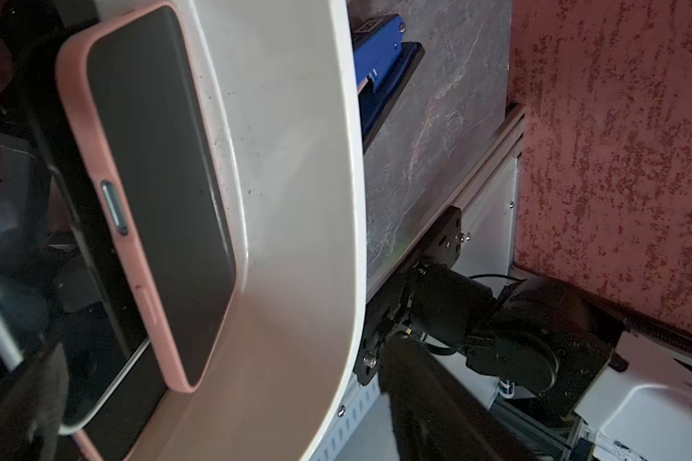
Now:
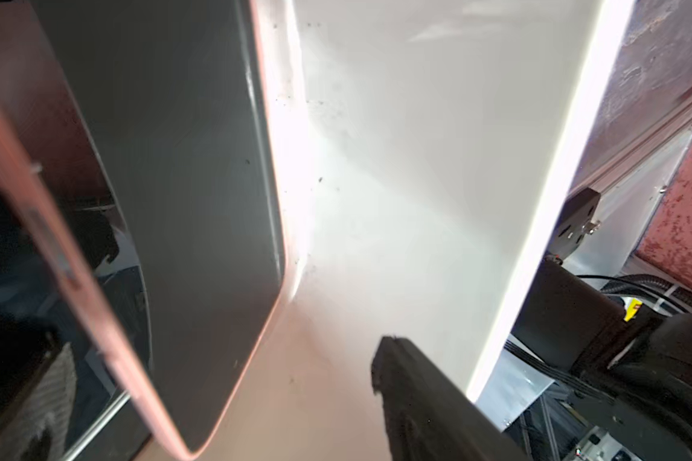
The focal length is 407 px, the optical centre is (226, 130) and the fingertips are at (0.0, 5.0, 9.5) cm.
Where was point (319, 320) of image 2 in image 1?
[264, 300]
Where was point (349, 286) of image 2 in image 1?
[278, 272]
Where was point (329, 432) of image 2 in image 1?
[283, 380]
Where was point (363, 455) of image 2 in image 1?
[305, 398]
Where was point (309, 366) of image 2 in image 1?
[262, 338]
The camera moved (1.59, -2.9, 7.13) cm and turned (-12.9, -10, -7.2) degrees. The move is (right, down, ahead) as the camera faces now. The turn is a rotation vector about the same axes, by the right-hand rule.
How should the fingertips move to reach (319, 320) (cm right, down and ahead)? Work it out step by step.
Match in image 1: (264, 300)
Lens distortion: small
Corrected for the turn = (264, 300) rotated by (12.9, 10, 7.2) degrees = (317, 211)
Disparity in y = 211 - 320 = -109 px
Pixels from centre = 211 - 130 = 81 px
Depth = (focal length × move down - pixels from centre × move ahead) / disparity = (407 × (-2.9) - 81 × 7.13) / (-109) = (-1180.3 - 577.53) / (-109) = -1757.83 / (-109) = 16.1 cm
Right of the camera ≈ 3.7 cm
Down from the camera ≈ 7.0 cm
Offset = (right, down, depth) - fingertips = (3.7, 7.0, 16.1) - (0.0, 5.0, 9.5) = (3.7, 2.0, 6.6) cm
Is that point where the fingertips would close? no
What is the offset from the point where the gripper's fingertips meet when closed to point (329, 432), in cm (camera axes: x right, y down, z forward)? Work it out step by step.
Match in image 1: (283, 380)
Lens distortion: small
Corrected for the turn = (283, 380) rotated by (12.9, 10, 7.2) degrees = (323, 282)
Disparity in y = 282 - 432 = -150 px
Pixels from centre = 282 - 130 = 152 px
Depth = (focal length × move down - pixels from centre × move ahead) / disparity = (407 × (-2.9) - 152 × 7.13) / (-150) = (-1180.3 - 1083.76) / (-150) = -2264.06 / (-150) = 15.1 cm
Right of the camera ≈ 3.8 cm
Down from the camera ≈ 10.5 cm
Offset = (right, down, depth) - fingertips = (3.8, 10.5, 15.1) - (0.0, 5.0, 9.5) = (3.8, 5.5, 5.6) cm
Is that point where the fingertips would close? no
